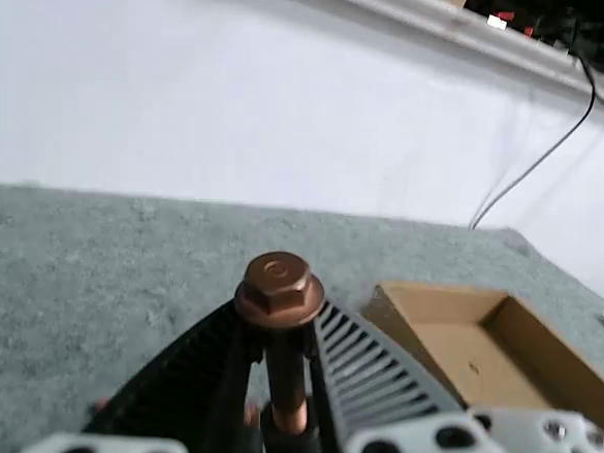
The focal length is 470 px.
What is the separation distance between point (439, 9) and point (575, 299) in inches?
16.18

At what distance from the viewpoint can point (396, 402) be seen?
85 mm

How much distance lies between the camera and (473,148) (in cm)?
64.8

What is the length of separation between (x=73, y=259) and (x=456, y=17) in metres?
0.452

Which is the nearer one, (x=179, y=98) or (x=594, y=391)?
(x=594, y=391)

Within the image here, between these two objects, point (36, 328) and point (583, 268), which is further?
point (583, 268)

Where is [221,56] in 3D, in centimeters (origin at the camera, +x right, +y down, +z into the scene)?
(-7.5, -15.9, 43.6)

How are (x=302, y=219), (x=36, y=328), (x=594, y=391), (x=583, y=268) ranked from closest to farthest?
1. (x=36, y=328)
2. (x=594, y=391)
3. (x=302, y=219)
4. (x=583, y=268)

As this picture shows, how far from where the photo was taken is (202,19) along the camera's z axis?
41.4cm

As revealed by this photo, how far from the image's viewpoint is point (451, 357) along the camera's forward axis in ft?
1.287

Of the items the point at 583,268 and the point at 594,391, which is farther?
the point at 583,268

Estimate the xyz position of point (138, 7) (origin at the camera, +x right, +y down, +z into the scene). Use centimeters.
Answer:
(-13.5, -18.1, 38.7)

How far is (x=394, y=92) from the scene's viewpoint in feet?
1.789

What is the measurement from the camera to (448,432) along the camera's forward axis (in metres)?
0.077

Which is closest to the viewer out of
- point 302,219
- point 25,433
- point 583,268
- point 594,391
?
point 25,433

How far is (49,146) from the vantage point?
0.408 metres

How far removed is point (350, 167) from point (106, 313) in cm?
34.9

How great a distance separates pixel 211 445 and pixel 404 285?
332 millimetres

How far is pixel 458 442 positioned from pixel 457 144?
60.3 cm

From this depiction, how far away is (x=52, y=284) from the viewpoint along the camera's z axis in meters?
0.315

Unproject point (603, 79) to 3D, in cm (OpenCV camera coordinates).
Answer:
(42.1, -20.5, 66.0)

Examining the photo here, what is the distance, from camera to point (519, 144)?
686 mm

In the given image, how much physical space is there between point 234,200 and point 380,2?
0.252m
